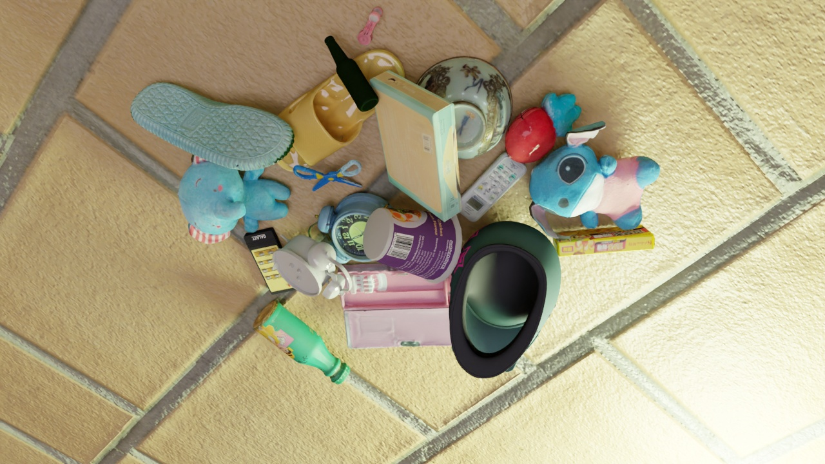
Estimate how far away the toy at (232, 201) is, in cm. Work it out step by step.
Opposite edges: (177, 193), (290, 193)
Actual span across the line of sight ≈ 18.8 cm
Span in the image = 290 - 177 = 113 px
Focal length ≈ 590 px
Distance = focal length * actual span / span in the image = 590 * 18.8 / 113 = 98.2 cm
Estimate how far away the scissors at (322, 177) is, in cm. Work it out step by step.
Opposite edges: (293, 173), (361, 168)
Actual span across the line of sight ≈ 11.2 cm
Span in the image = sqrt((361 - 293)^2 + (173 - 168)^2) = 68 px
Distance = focal length * actual span / span in the image = 590 * 11.2 / 68 = 97.2 cm
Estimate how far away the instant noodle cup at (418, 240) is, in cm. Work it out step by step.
Opposite edges: (363, 244), (462, 244)
Actual span across the line of sight ≈ 15.7 cm
Span in the image = 462 - 363 = 99 px
Distance = focal length * actual span / span in the image = 590 * 15.7 / 99 = 93.6 cm
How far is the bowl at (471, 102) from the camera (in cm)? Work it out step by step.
Opposite edges: (441, 61), (490, 149)
Actual span across the line of sight ≈ 15.2 cm
Span in the image = sqrt((490 - 441)^2 + (149 - 61)^2) = 101 px
Distance = focal length * actual span / span in the image = 590 * 15.2 / 101 = 88.8 cm
